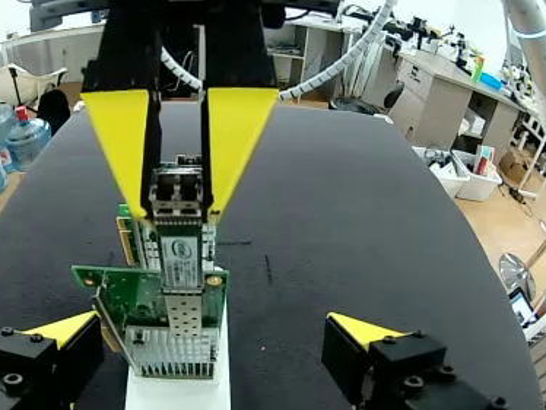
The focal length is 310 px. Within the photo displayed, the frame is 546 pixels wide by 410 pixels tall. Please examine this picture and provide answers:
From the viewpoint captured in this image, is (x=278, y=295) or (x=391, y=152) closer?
(x=278, y=295)

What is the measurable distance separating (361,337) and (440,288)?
300 millimetres

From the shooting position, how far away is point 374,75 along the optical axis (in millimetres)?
2138

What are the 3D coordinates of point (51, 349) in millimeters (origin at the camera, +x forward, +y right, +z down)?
(59, -57, 40)

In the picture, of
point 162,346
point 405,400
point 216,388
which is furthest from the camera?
point 216,388

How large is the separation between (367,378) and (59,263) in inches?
12.17

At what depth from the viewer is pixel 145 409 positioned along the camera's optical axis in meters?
0.17

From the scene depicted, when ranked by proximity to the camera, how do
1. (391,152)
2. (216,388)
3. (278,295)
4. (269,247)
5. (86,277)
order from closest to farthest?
(86,277)
(216,388)
(278,295)
(269,247)
(391,152)

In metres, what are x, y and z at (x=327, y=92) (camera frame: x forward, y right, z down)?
(2.810, 0.560, -1.070)

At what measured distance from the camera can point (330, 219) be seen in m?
0.38

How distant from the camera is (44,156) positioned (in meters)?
0.39

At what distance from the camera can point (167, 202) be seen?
8.8 cm

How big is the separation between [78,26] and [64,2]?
243.1cm

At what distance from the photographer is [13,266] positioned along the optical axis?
23.8cm

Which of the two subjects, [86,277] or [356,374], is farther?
[86,277]

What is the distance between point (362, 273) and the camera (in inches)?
12.76

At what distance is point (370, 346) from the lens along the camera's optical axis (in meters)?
0.08

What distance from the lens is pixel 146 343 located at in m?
0.15

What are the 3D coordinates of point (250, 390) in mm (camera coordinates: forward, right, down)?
(212, -12, 147)

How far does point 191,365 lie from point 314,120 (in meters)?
0.52

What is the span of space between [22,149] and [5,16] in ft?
5.56

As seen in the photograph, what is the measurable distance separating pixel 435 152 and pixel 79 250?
210.3cm

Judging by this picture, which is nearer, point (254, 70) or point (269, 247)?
point (254, 70)
